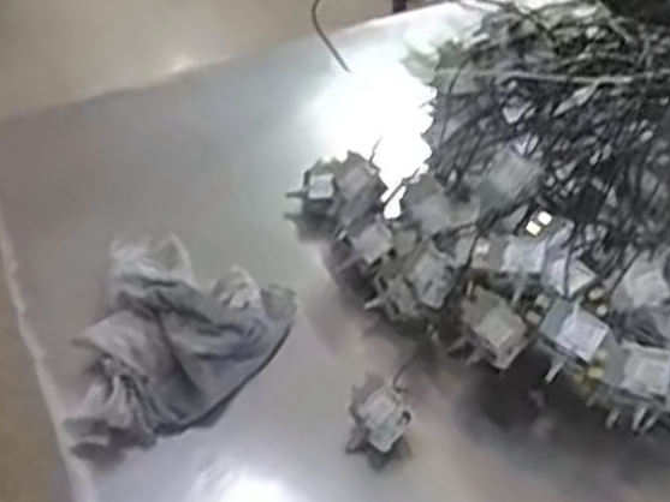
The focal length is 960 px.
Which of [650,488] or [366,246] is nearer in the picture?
[650,488]

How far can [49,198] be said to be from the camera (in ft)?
3.469

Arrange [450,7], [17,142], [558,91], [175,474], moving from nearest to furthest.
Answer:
[175,474], [558,91], [17,142], [450,7]

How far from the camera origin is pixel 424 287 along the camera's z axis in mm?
735

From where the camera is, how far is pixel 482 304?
718 millimetres

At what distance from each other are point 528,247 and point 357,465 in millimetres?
205

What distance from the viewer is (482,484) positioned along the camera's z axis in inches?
27.99

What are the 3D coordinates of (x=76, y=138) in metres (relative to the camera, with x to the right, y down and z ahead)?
(-0.286, -0.125, 1.065)

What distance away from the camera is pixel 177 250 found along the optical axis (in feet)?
2.766

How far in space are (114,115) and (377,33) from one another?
1.105 ft

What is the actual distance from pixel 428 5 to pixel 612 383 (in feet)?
2.131

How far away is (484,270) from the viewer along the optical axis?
0.717m

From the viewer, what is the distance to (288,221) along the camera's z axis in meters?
0.909

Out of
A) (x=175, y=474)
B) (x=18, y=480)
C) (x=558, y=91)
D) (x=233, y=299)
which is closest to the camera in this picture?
(x=175, y=474)

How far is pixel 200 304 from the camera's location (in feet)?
2.451

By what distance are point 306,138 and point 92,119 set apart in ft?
0.861

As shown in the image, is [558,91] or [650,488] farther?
[558,91]

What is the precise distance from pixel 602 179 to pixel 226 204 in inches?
19.54

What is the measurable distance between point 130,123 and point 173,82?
73mm

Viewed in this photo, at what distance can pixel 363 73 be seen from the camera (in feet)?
3.844

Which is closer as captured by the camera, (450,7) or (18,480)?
(450,7)

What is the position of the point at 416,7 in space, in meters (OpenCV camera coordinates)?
(0.100, -0.299, 1.173)

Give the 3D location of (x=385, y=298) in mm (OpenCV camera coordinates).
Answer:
(42, 39, 790)
